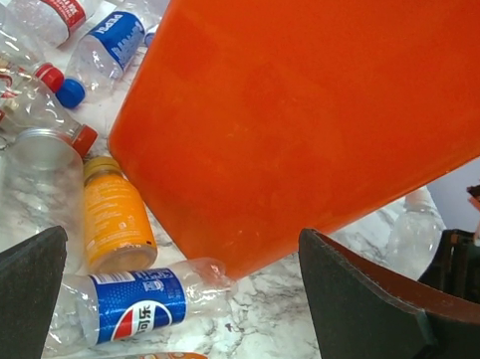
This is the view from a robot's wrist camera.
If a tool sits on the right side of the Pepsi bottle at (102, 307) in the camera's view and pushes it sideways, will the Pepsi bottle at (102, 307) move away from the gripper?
yes
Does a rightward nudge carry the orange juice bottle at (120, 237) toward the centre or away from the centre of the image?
toward the centre
